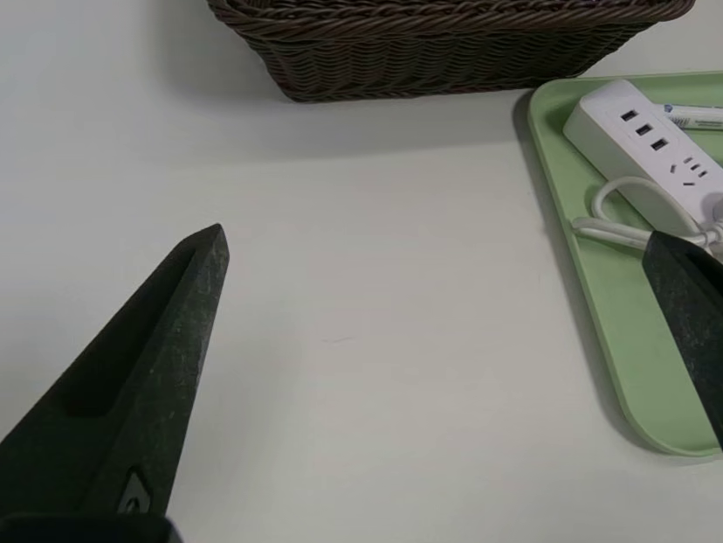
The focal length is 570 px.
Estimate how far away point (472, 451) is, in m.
0.296
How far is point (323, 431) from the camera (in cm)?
29.5
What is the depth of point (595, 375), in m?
0.321
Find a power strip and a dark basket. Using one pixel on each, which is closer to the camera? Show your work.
Power strip: at (622, 133), depth ≈ 36.3 cm
Dark basket: at (369, 19), depth ≈ 30.0 cm
Comparison: 30.0 < 36.3
Closer to the camera: dark basket
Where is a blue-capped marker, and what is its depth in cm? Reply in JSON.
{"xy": [695, 117], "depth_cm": 39.7}
